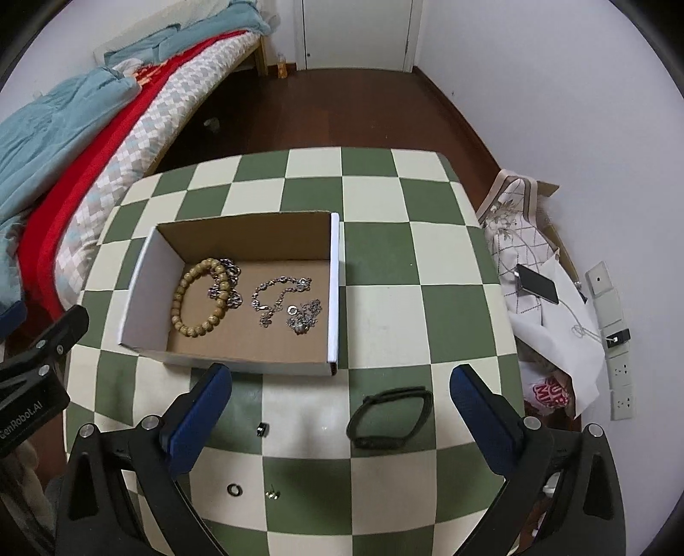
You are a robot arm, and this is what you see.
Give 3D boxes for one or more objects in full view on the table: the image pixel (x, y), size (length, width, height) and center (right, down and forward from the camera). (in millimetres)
- black bracelet: [369, 442]; [73, 53, 20]; [43, 116, 192] mm

